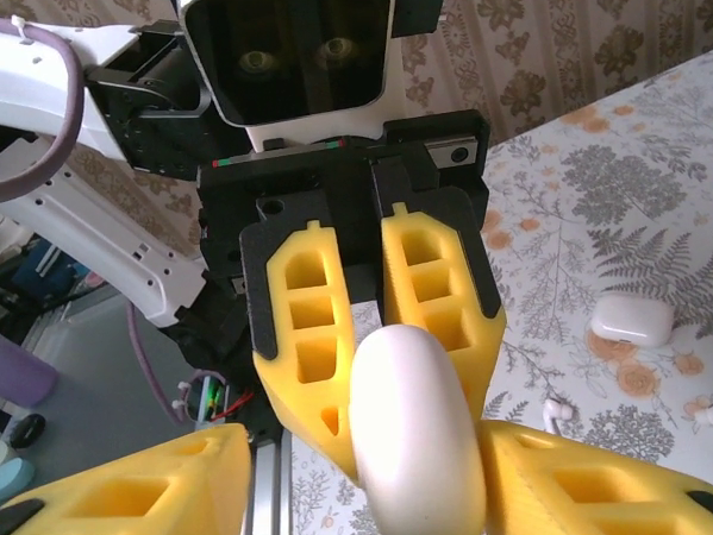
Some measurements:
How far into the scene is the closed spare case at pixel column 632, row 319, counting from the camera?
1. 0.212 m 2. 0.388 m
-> 2
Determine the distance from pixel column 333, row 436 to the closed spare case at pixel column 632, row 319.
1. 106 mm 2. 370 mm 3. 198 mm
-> 2
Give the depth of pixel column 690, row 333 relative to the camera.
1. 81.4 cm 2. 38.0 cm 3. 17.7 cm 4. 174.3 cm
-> 2
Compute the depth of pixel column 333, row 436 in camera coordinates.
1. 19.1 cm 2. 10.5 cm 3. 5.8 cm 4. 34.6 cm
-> 2
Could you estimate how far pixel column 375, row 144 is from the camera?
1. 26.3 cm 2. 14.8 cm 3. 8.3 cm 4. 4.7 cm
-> 2
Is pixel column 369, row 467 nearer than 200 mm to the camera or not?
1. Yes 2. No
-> 1
